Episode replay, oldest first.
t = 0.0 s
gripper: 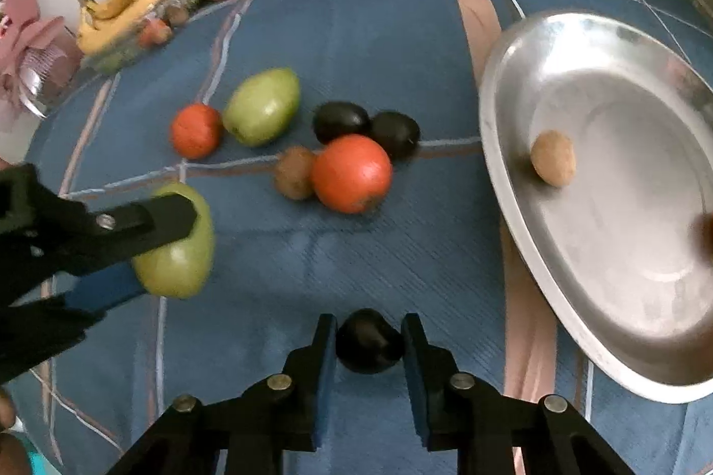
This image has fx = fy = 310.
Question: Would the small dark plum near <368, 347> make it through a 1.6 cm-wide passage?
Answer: No.

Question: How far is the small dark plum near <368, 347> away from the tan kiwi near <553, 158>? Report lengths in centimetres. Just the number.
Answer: 12

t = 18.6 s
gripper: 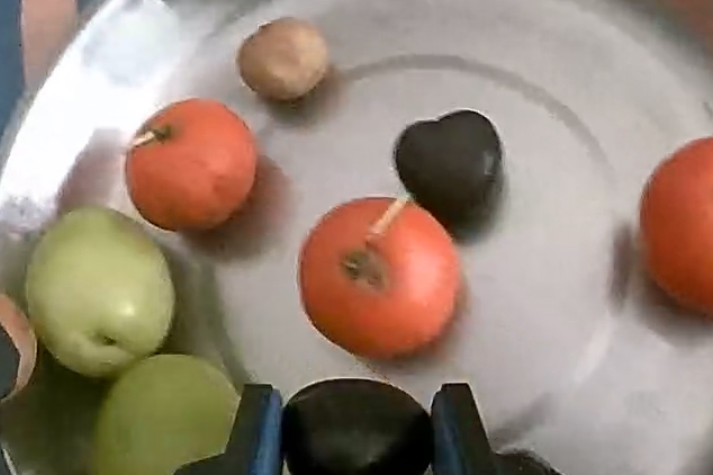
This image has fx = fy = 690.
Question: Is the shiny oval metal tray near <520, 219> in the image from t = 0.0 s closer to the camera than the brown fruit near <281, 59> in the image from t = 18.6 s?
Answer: Yes.

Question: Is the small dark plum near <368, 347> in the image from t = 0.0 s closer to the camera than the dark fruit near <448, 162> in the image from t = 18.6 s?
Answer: Yes.

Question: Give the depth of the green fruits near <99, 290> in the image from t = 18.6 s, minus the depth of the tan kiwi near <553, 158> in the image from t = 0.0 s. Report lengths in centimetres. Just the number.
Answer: 3

